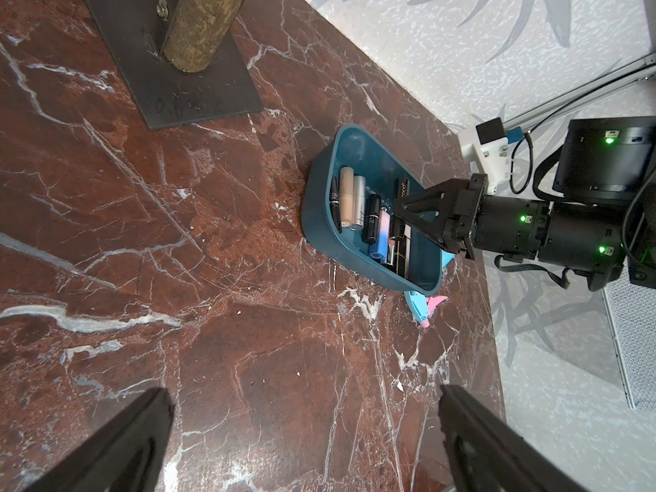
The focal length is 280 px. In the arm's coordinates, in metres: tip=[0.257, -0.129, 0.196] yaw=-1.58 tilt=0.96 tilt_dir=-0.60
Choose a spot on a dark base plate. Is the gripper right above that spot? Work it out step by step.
Dark base plate: at (178, 98)
Where the gripper would land: (167, 359)
Gap right in the picture ≈ -0.022 m, after correcting for the viewing angle (in raw pixels, the point is right of the landing spot)
Gap up in the picture ≈ 0.235 m
Picture right, in the arm's axes = (cos(yaw), sin(yaw)) = (cos(-1.58), sin(-1.58)) = (-0.009, -1.000)
Picture up, in the arm's axes = (-sin(yaw), cos(yaw)) = (1.000, -0.009)
Move = gap right × picture right + gap up × picture up = -0.022 × (-0.009, -1.000) + 0.235 × (1.000, -0.009) = (0.235, 0.020) m
New position = tip + move = (0.257, -0.129) + (0.235, 0.020) = (0.492, -0.109) m
Distance to move = √(0.235² + 0.020²) = 0.236 m
Lined up (within 0.02 m)? 0.236 ≥ 0.02, so no
